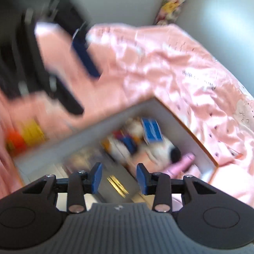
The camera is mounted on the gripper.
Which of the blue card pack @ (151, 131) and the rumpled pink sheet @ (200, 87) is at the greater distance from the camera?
The rumpled pink sheet
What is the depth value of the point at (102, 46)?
16.4 inches
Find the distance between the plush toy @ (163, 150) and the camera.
11.1 inches
